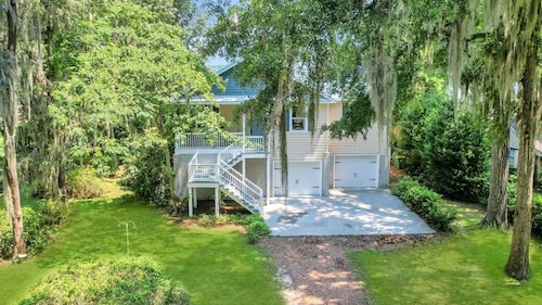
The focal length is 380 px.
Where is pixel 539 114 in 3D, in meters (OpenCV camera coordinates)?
(6.26, -0.89, 8.80)

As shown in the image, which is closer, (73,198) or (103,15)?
(103,15)

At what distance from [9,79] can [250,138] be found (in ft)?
28.7

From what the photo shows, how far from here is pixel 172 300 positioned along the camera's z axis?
7.26 metres

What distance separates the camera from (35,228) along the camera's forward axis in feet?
37.3

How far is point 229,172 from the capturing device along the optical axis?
14.2m

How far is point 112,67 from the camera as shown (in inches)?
467

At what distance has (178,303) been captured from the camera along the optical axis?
7381mm

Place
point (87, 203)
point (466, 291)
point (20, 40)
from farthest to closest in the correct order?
point (87, 203) > point (20, 40) > point (466, 291)

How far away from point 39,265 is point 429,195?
12.3 metres

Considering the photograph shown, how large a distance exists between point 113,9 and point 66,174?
25.2 feet

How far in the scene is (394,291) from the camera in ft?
28.1

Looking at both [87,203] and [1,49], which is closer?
[1,49]

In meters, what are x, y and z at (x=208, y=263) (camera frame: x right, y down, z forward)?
(-1.66, 2.95, 10.26)

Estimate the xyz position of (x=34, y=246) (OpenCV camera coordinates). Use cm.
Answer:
(-667, 266, 1088)

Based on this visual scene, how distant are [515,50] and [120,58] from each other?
36.2 ft

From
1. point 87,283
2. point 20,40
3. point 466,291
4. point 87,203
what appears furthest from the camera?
point 87,203

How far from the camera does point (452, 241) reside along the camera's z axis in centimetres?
1139

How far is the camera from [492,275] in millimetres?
9235

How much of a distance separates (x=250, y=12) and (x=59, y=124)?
23.8 feet

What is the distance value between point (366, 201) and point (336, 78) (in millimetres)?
6153

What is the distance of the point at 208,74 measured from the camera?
45.4 feet
